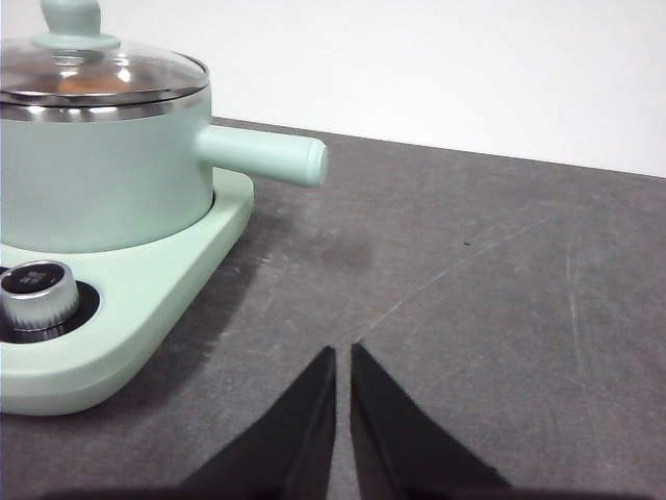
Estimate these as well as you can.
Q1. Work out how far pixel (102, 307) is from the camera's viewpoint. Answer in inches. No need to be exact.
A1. 10

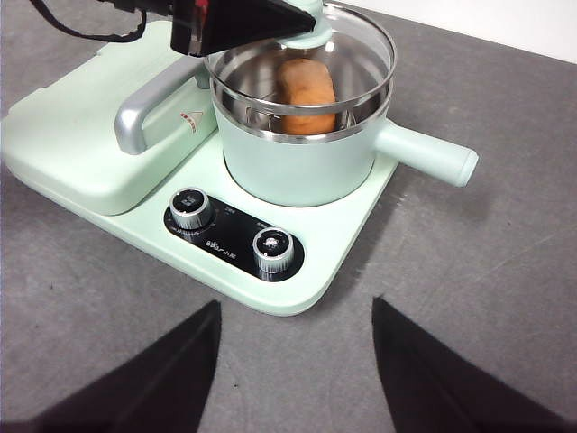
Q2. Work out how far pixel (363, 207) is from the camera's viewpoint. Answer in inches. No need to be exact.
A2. 15

